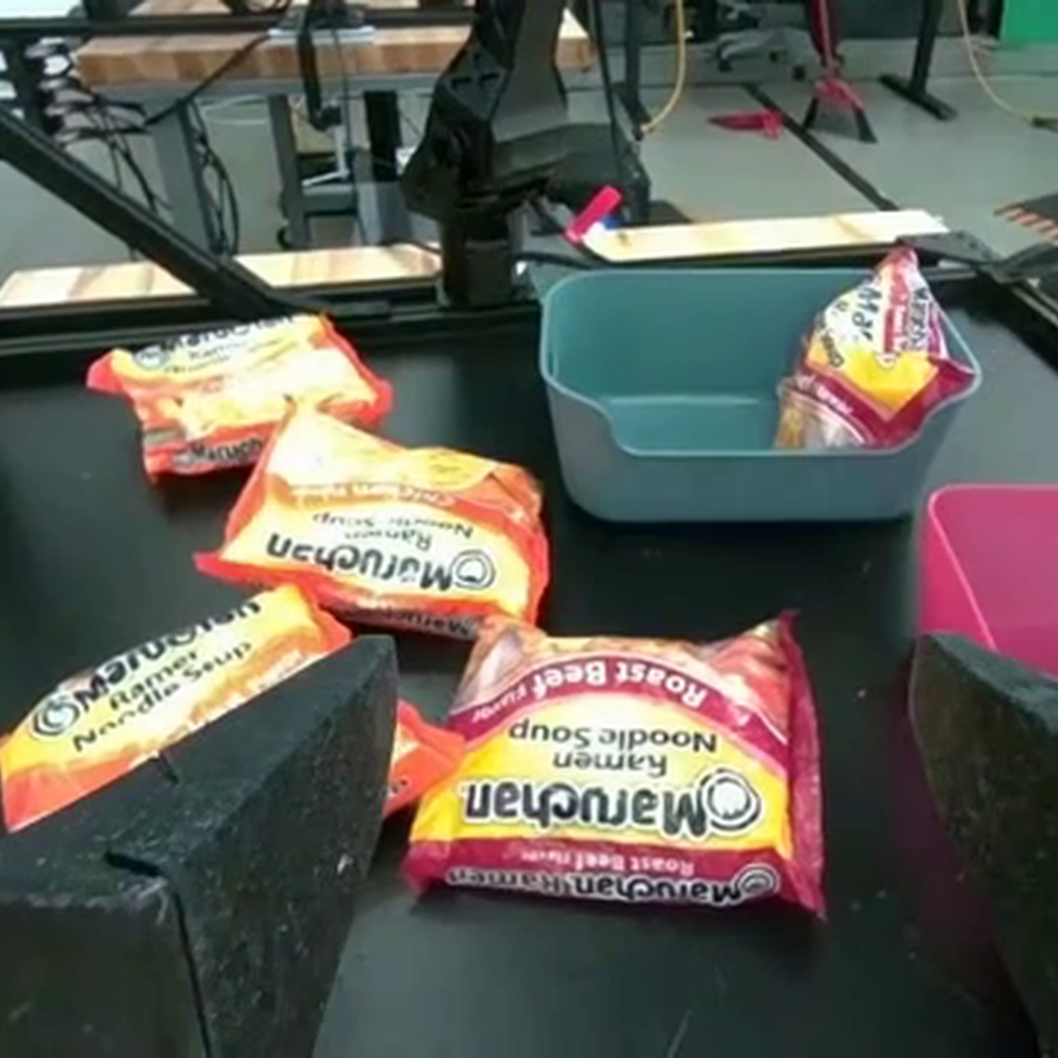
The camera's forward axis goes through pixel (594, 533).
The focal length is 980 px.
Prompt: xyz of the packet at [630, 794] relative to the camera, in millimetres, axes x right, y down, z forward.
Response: (11, 85, 306)

